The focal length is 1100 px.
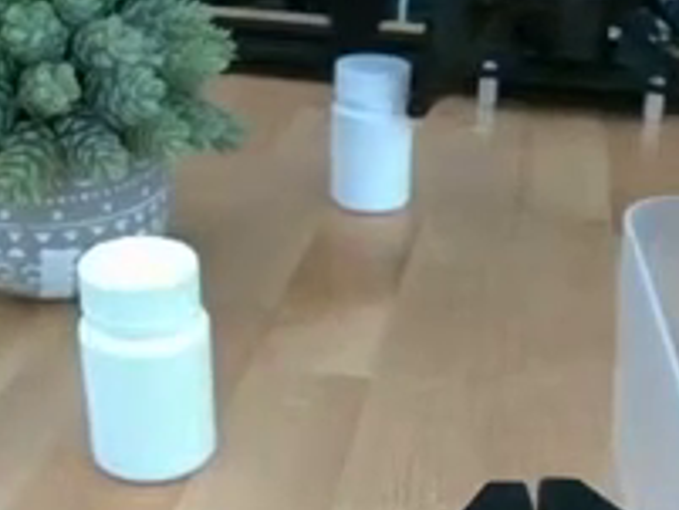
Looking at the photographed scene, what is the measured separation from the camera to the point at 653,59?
0.733 meters

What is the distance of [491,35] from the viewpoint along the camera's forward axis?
0.505 metres

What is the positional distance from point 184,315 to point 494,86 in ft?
1.469

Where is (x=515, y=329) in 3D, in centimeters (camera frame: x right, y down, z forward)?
(7.5, 3.2, 46.1)

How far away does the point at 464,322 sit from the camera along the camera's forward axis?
466 mm

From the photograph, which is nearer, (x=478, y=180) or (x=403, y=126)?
(x=403, y=126)

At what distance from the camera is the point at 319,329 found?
0.457 meters

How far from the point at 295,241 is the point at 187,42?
12.4cm

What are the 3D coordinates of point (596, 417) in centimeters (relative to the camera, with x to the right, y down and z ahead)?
(9.6, 6.1, 40.1)

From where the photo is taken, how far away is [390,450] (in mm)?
379

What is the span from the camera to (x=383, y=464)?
0.372 metres

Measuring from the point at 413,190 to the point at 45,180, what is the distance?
9.33 inches

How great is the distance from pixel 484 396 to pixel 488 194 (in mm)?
211

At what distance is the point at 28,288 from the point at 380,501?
0.616 ft

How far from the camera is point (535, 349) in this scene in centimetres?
44.6

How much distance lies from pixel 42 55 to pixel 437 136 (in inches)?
12.60

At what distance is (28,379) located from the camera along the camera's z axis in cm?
41.5

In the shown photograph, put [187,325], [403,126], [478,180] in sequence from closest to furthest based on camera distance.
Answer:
[187,325] < [403,126] < [478,180]

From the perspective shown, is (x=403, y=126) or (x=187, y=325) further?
(x=403, y=126)

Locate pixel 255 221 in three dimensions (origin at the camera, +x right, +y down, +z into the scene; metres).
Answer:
(-0.042, -0.016, 0.558)

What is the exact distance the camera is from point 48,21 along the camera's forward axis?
0.407 m

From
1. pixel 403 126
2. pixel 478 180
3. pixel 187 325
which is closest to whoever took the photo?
pixel 187 325
